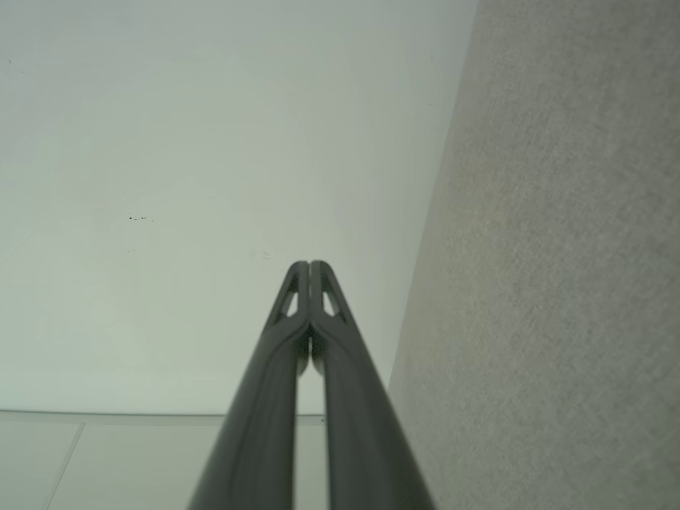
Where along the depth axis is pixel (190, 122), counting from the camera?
The depth is 55.1 cm.
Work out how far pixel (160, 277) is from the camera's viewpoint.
Close to 67.6 cm.
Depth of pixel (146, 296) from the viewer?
It's 69.5 cm away.
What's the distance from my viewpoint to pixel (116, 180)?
The depth is 59.0 cm.
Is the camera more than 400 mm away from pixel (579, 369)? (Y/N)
N
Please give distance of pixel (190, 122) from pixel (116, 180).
They're about 18.4 cm apart.
